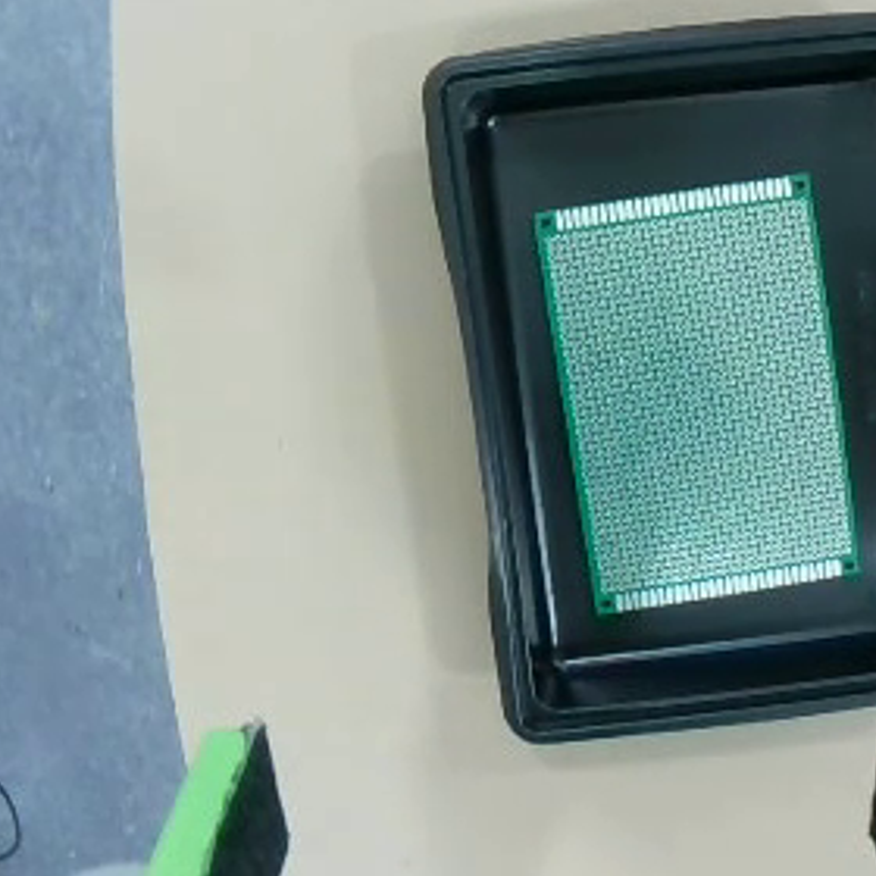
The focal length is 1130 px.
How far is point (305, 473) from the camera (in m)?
0.33
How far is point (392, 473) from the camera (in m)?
0.33
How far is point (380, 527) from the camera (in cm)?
33.3
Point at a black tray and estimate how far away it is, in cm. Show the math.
Position in the image: (836, 101)
Edge pixels: (678, 28), (763, 714)
Apparent size = √((763 − 678)² + (714 − 28)²) = 691 px
Physical size ≈ 19.1 cm
Depth = focal length × physical size ÷ apparent size = 1130 × 19.1 ÷ 691 = 31.2 cm
